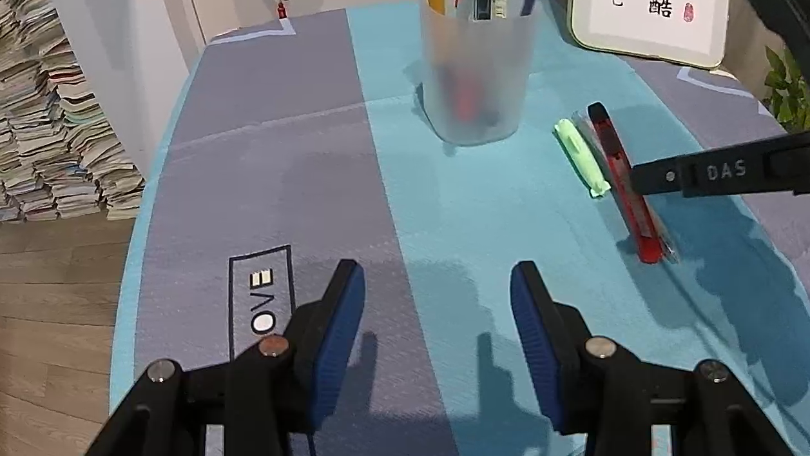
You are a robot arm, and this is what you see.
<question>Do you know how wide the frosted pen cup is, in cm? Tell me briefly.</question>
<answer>6.8cm</answer>
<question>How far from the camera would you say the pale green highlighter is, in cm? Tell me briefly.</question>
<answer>26.3cm or so.</answer>
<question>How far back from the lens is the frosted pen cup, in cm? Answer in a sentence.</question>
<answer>Its depth is about 22.3cm.</answer>
